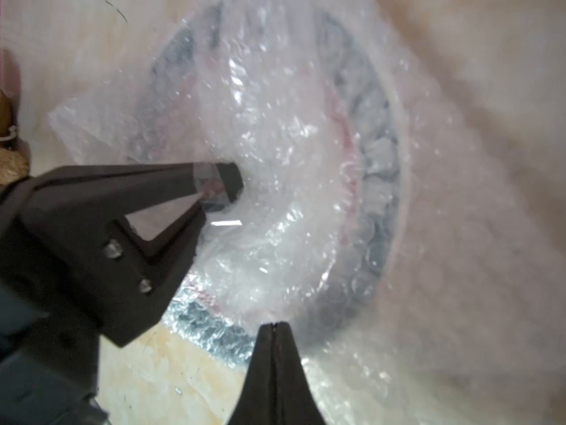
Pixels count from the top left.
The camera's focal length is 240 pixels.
Please tell me the depth of the bubble wrap at 298,155 as seen from the camera. Measure in inches. Tell me briefly.
Answer:
Close to 4in.
Point 132,254 is how far from the camera? Measure in inches. Tell me briefly.
Answer:
Point 132,254 sits about 4in away.
How far away does point 506,105 sit from the point where this was shot? Measure in inches. Tell me briefly.
Answer:
Depth: 3in.
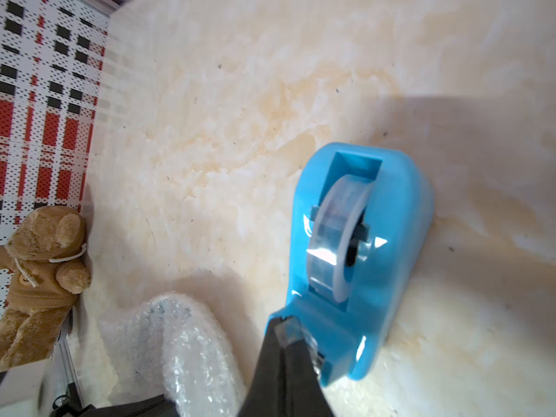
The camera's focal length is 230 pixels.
Please tell me the depth of the dispenser at 397,223 as seen from the camera. Measure in inches. Tell me briefly.
Answer:
Close to 3in.
Point 315,255 is how far from the camera? Measure in inches. Tell me briefly.
Answer:
Point 315,255 sits about 4in away.
How far away does point 459,379 sit from the point where this was shot? Measure in inches. Tell me briefly.
Answer:
Depth: 4in.
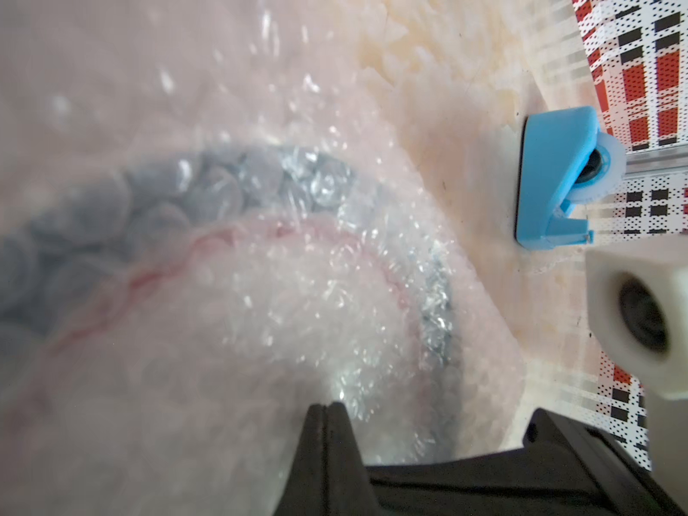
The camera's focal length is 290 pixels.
Please tell me the depth of point 439,16 as seen from the camera. Measure in inches. Tell me briefly.
Answer:
Close to 6in.
Point 319,227 is how far from the camera? Measure in inches. Tell me briefly.
Answer:
Point 319,227 sits about 4in away.
How far away does point 295,393 sit from the point where this was shot? Measure in inches. Tell me briefly.
Answer:
Depth: 4in.
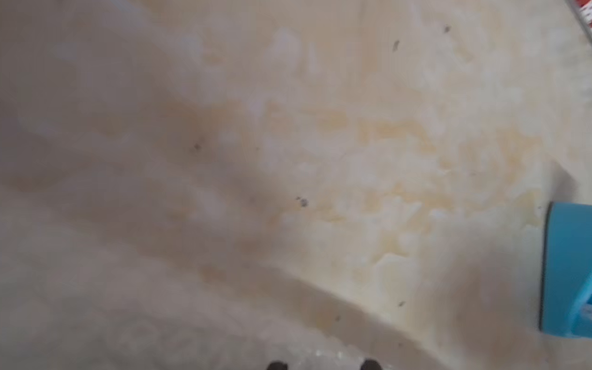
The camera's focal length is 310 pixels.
Please tell me the depth of the blue tape dispenser at 582,270 as seen from the camera. Measure in inches. Tell me briefly.
Answer:
Close to 8in.
Point 299,158 is how far from the camera? Measure in inches. Tell me briefly.
Answer:
Point 299,158 sits about 5in away.
How far away does point 22,297 sit from the point where this was shot? Measure in inches. Tell me briefly.
Answer:
Depth: 3in.
